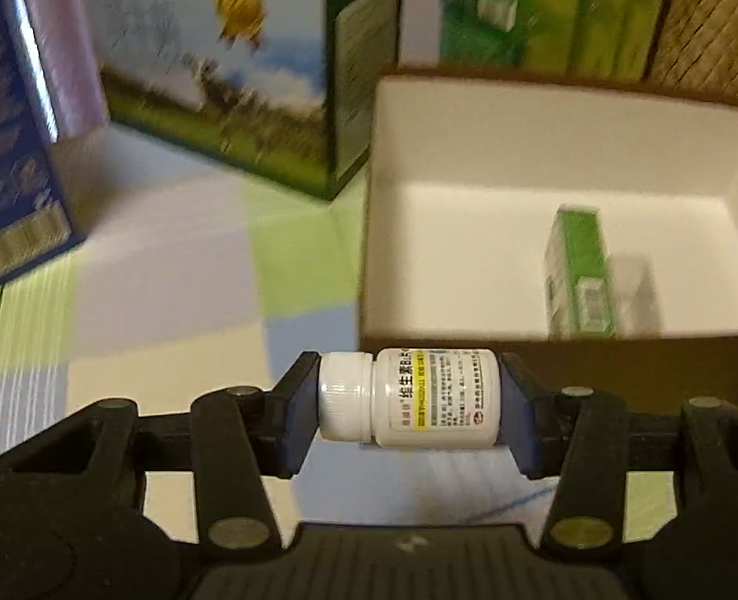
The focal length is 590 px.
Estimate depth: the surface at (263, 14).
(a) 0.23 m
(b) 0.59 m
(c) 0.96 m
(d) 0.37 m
(d)

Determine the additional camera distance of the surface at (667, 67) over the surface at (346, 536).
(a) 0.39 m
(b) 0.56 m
(b)

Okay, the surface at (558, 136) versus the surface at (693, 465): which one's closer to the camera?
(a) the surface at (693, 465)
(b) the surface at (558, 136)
(a)

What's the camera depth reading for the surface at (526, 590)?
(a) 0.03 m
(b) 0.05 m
(b)

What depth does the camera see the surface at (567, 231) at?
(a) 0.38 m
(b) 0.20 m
(a)

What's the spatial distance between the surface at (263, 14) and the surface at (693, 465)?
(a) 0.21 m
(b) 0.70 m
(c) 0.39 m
(c)

